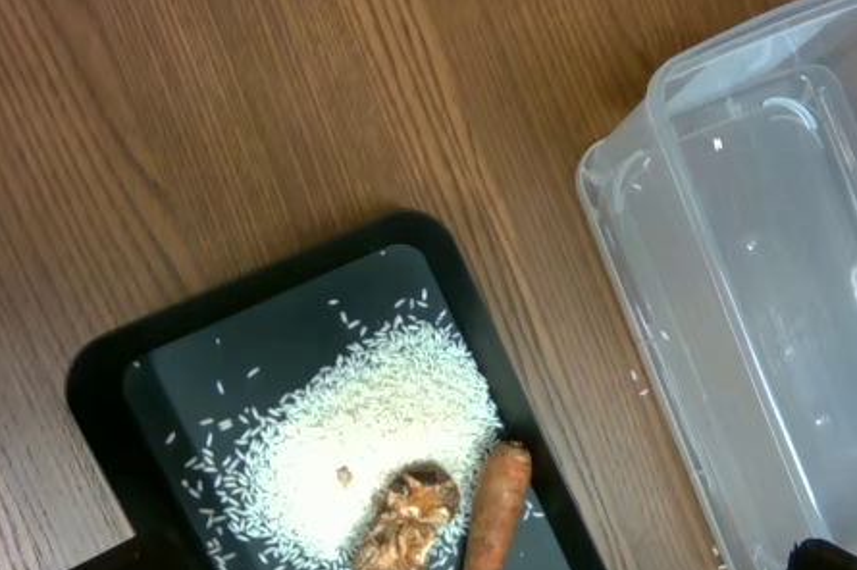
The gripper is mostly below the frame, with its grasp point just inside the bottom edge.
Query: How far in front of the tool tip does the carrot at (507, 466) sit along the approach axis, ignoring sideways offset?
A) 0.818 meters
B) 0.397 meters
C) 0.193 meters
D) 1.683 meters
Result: C
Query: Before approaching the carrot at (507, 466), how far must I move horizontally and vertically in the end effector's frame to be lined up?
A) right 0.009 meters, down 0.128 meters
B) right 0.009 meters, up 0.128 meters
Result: A
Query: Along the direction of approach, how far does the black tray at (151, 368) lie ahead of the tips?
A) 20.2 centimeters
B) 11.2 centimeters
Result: A
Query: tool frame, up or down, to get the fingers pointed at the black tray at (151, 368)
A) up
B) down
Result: B
